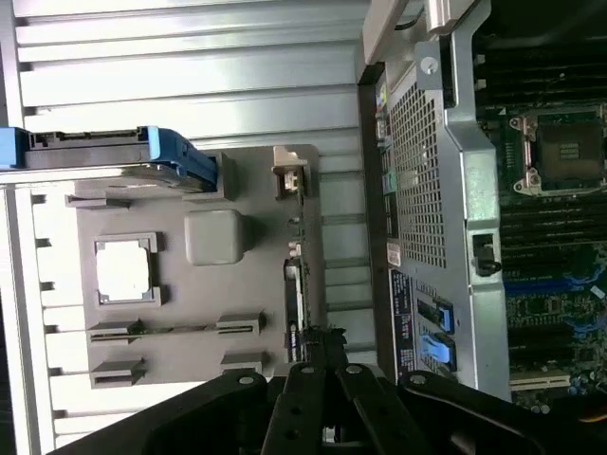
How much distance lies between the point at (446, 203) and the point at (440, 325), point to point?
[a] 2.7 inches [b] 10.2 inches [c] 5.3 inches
[a] 2.7 inches
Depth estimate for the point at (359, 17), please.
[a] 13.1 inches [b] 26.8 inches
[a] 13.1 inches
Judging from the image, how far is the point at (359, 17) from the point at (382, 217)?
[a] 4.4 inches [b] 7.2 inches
[b] 7.2 inches
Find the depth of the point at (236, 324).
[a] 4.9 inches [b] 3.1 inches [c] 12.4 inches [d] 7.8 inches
[c] 12.4 inches
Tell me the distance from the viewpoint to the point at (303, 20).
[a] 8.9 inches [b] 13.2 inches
[b] 13.2 inches
